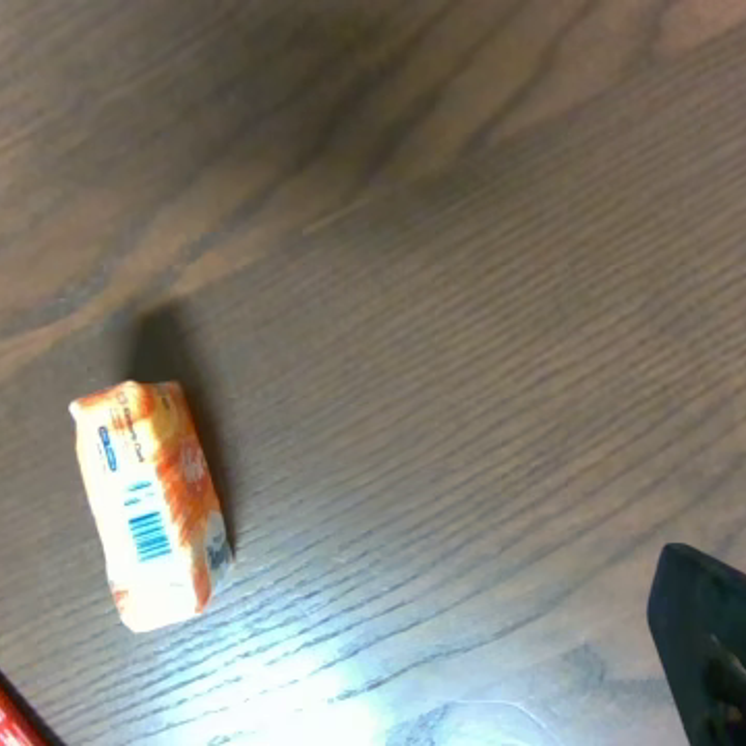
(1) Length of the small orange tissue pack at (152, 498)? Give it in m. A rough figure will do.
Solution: approximately 0.07 meters
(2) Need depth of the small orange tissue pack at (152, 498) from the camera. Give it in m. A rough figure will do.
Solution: approximately 0.21 meters
